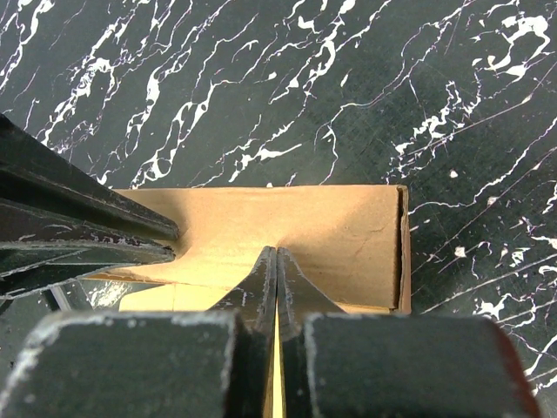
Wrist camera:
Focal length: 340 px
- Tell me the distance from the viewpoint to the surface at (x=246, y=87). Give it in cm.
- about 27.9 cm
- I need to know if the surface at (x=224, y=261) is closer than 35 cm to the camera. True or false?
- true
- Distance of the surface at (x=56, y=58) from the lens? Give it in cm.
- about 37.7 cm
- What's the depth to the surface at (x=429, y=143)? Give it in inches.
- about 8.7 in
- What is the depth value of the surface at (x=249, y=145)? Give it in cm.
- about 27.1 cm
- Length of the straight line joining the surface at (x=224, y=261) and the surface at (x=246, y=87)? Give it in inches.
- about 6.7 in
